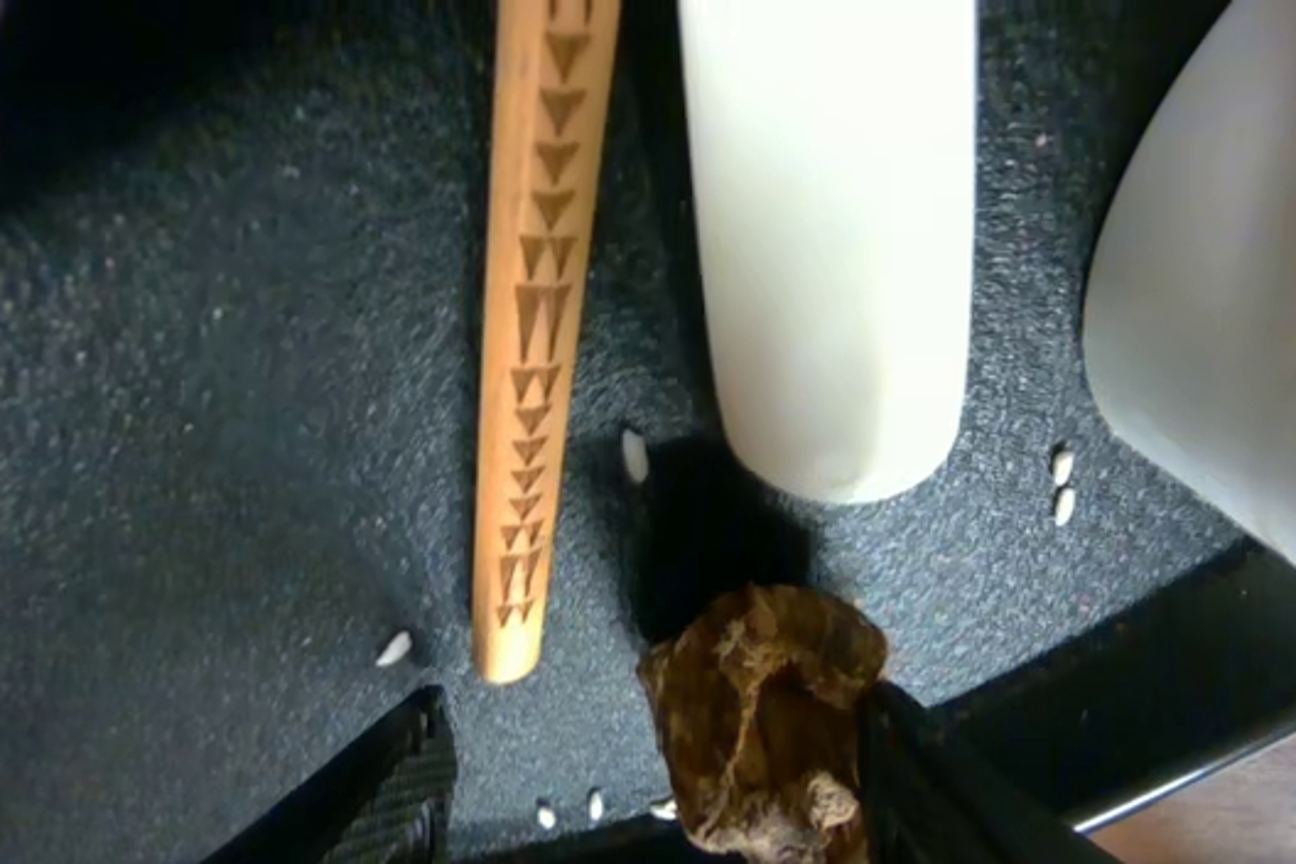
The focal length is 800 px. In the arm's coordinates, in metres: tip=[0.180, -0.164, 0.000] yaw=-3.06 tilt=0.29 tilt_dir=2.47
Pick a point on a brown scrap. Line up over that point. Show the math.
Brown scrap: at (762, 713)
Spot straight below the gripper: (655, 725)
Error right in the image ≈ 0.011 m
Error up in the image ≈ 0.005 m
Image right, in the arm's axes = (cos(yaw), sin(yaw)) = (cos(-3.06), sin(-3.06)) = (-0.997, -0.082)
Image up, in the arm's axes = (-sin(yaw), cos(yaw)) = (0.082, -0.997)
Move = error right × image right + error up × image up = 0.011 × (-0.997, -0.082) + 0.005 × (0.082, -0.997) = (-0.011, -0.006) m
Goal = tip + move = (0.180, -0.164) + (-0.011, -0.006) = (0.169, -0.170) m
Distance to move = √((-0.011)² + (-0.006)²) = 0.013 m
Lined up already (within 0.02 m)? 0.013 < 0.02, so yes
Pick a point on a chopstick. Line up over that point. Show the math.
Chopstick: at (531, 320)
Spot straight below the gripper: (655, 725)
Error right in the image ≈ -0.010 m
Error up in the image ≈ 0.052 m
Image right, in the arm's axes = (cos(yaw), sin(yaw)) = (cos(-3.06), sin(-3.06)) = (-0.997, -0.082)
Image up, in the arm's axes = (-sin(yaw), cos(yaw)) = (0.082, -0.997)
Move = error right × image right + error up × image up = -0.010 × (-0.997, -0.082) + 0.052 × (0.082, -0.997) = (0.014, -0.051) m
Goal = tip + move = (0.180, -0.164) + (0.014, -0.051) = (0.194, -0.215) m
Distance to move = √(0.014² + (-0.051)²) = 0.053 m
Lined up already (within 0.02 m)? 0.053 ≥ 0.02, so no
